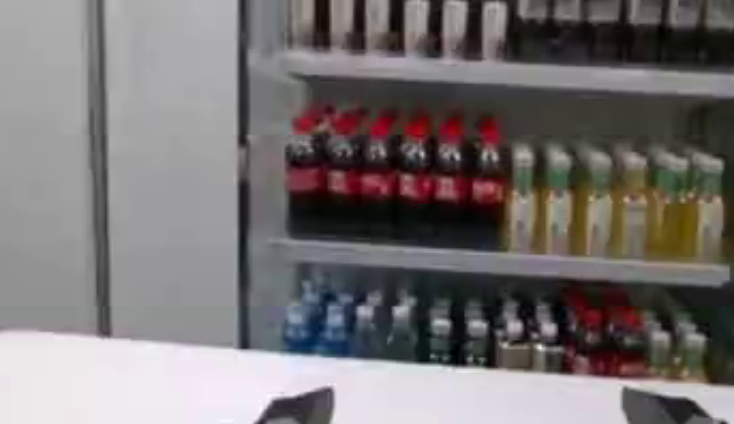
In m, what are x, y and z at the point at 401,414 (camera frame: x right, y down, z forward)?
(0.028, 0.155, 0.539)

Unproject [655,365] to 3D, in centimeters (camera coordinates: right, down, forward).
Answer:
(57.5, 30.4, 134.1)

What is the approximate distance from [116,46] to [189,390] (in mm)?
1696

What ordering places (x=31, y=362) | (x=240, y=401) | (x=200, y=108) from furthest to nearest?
(x=200, y=108)
(x=31, y=362)
(x=240, y=401)

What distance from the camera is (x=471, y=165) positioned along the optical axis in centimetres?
136.9

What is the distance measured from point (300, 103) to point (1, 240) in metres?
1.110

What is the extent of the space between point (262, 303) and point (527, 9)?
76.6cm

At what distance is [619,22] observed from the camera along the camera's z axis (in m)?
1.316

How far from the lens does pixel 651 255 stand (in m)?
1.330

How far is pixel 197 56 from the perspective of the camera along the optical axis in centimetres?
202.9

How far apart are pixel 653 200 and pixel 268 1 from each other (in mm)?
823

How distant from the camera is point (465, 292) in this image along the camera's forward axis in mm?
1590

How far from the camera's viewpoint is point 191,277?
83.31 inches

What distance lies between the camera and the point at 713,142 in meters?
1.426

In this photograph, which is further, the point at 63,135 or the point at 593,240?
the point at 63,135

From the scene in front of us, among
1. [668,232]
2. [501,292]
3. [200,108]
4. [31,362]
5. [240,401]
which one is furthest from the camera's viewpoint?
[200,108]

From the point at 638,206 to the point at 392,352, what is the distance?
56.1 centimetres

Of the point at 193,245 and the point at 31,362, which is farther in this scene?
the point at 193,245

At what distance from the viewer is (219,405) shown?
0.549 meters

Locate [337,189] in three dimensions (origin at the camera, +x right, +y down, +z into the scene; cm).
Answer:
(-5.3, -4.3, 139.9)

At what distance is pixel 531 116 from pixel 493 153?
331mm

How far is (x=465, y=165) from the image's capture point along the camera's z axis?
136.8 cm

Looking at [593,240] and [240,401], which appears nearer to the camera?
[240,401]
